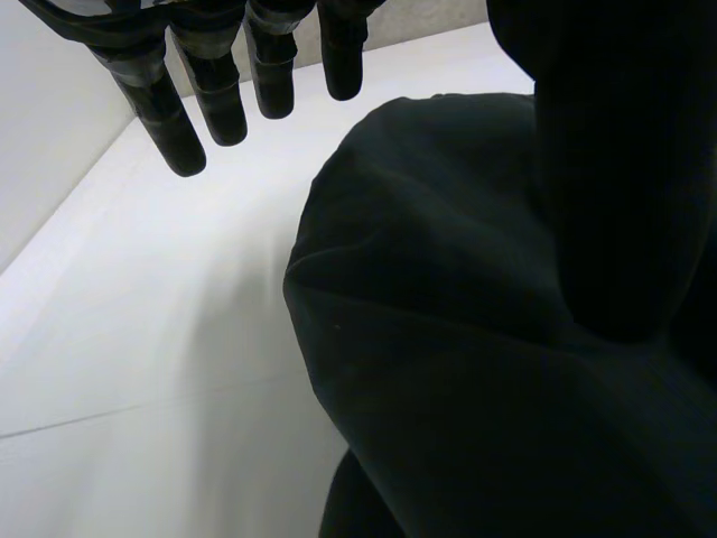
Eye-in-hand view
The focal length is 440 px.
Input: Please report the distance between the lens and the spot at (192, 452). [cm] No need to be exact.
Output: 25 centimeters
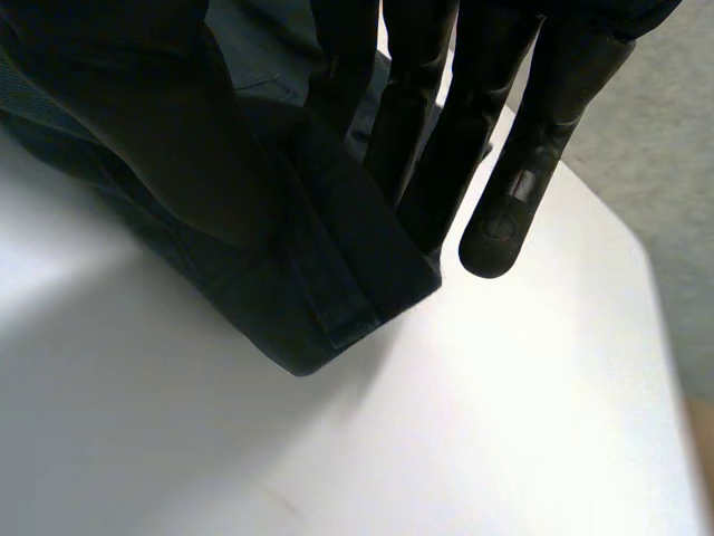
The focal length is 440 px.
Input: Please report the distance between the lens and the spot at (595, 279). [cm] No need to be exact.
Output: 48 centimeters
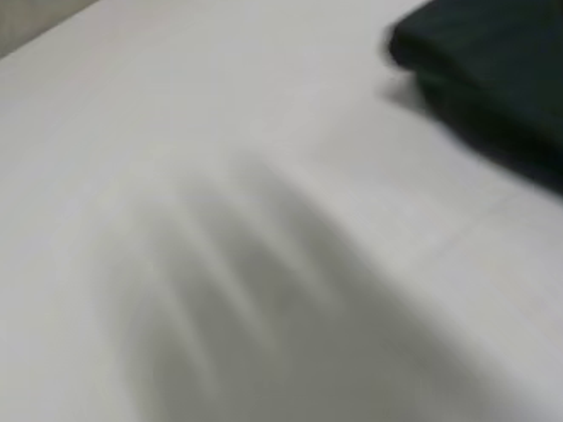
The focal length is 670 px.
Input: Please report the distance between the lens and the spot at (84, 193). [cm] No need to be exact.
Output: 43 centimeters
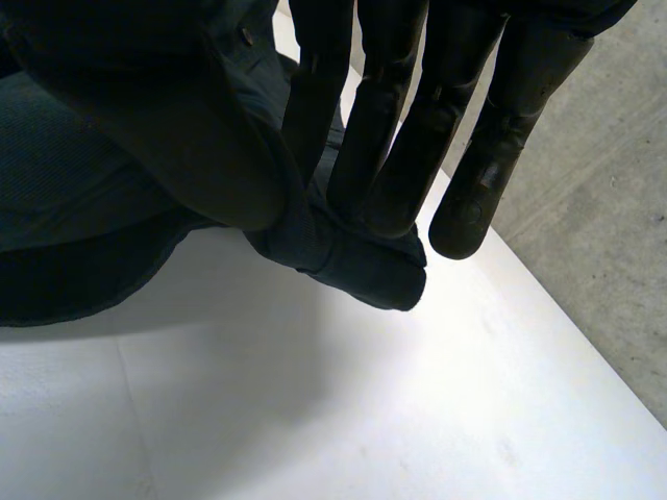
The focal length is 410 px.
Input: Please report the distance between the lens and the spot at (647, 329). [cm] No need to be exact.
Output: 48 centimeters
